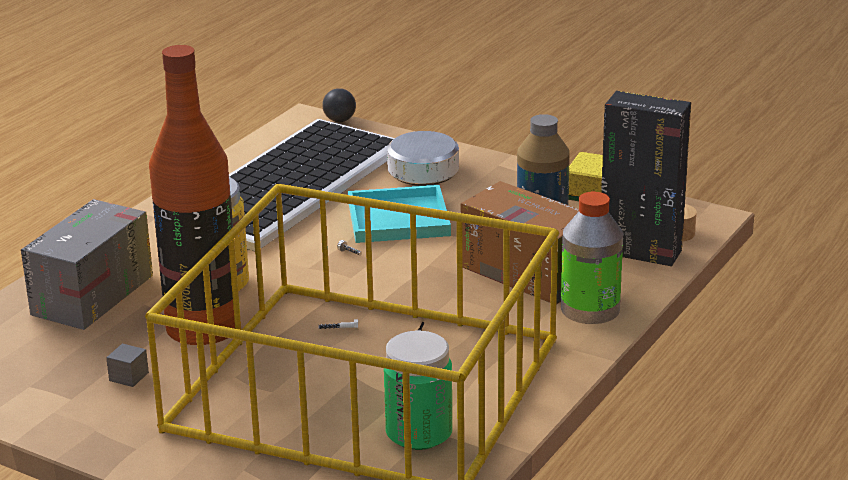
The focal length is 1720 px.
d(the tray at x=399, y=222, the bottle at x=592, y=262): 0.3m
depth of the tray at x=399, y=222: 1.9m
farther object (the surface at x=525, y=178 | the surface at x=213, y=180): the surface at x=525, y=178
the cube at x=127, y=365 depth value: 1.6m
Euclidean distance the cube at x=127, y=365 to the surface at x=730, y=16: 3.2m
